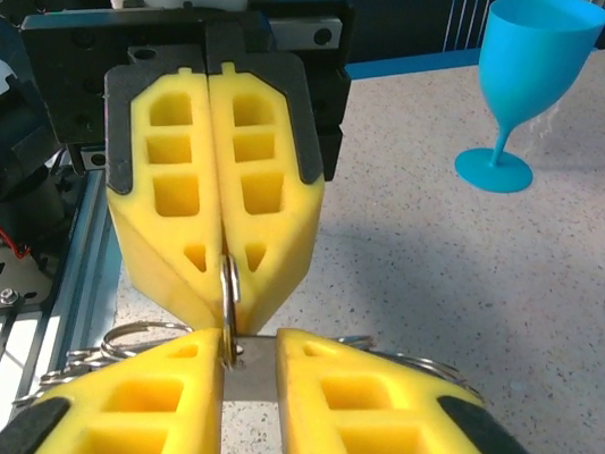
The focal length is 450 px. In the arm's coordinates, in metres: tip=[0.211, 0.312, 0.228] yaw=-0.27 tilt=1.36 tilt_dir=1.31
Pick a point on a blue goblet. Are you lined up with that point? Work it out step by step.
Blue goblet: pixel (540, 36)
Spot straight below the gripper: (250, 351)
Error right in the picture ~ 0.221 m
Error up in the picture ~ 0.281 m
Picture right, in the arm's axes = (cos(yaw), sin(yaw)) = (cos(-0.27), sin(-0.27)) = (0.964, -0.267)
Picture up, in the arm's axes = (-sin(yaw), cos(yaw)) = (0.267, 0.964)
Move = error right * picture right + error up * picture up = 0.221 * (0.964, -0.267) + 0.281 * (0.267, 0.964) = (0.288, 0.212) m
New position = tip + move = (0.211, 0.312) + (0.288, 0.212) = (0.499, 0.524) m
Length of the move = sqrt(0.288**2 + 0.212**2) = 0.358 m
Lined up (within 0.02 m)? 0.358 >= 0.02, so no
